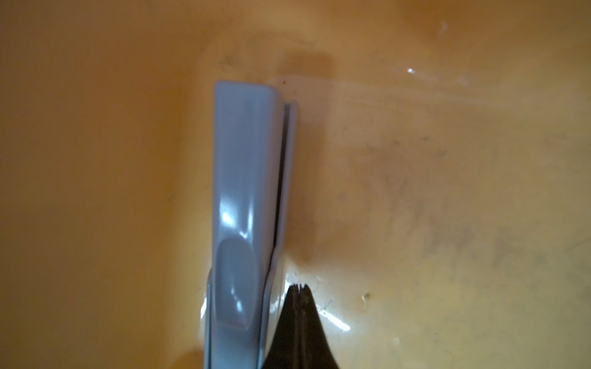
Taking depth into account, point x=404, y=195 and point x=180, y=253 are 12 centimetres apart.
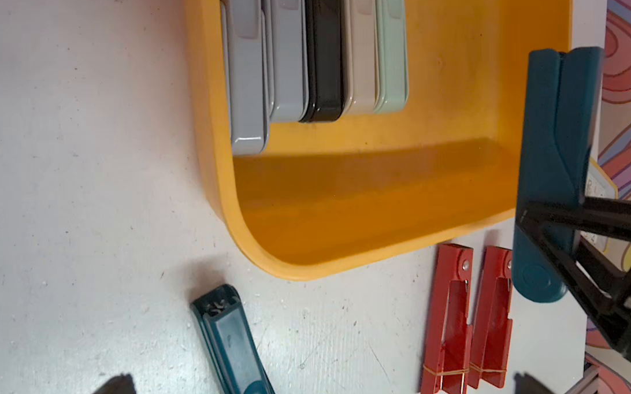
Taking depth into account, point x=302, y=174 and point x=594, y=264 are 19 centimetres apart.
